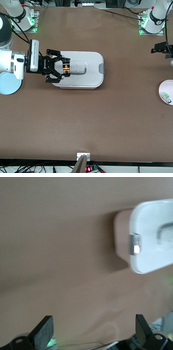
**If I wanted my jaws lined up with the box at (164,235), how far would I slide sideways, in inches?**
right 8.6

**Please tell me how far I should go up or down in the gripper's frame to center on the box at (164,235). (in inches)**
up 5.4

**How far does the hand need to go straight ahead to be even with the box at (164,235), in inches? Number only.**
13.0

